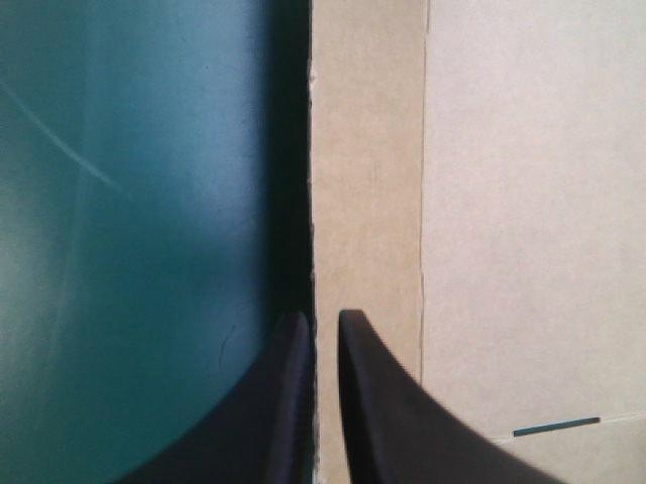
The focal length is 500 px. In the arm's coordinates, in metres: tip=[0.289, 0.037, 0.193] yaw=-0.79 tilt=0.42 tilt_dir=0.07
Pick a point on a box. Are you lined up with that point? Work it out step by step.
Box: pixel (505, 202)
Going straight down, the gripper lands at: (249, 272)
Offset right in the picture ≈ 0.143 m
Offset up in the picture ≈ 0.029 m
Picture right, in the arm's axes = (cos(yaw), sin(yaw)) = (cos(-0.79), sin(-0.79)) = (0.704, -0.710)
Picture up, in the arm's axes = (-sin(yaw), cos(yaw)) = (0.710, 0.704)
Move = offset right × picture right + offset up × picture up = 0.143 × (0.704, -0.710) + 0.029 × (0.710, 0.704) = (0.121, -0.081) m
New position = tip + move = (0.289, 0.037) + (0.121, -0.081) = (0.410, -0.044) m
Length of the move = √(0.121² + (-0.081)²) = 0.146 m
Lined up (within 0.02 m)? 0.146 ≥ 0.02, so no
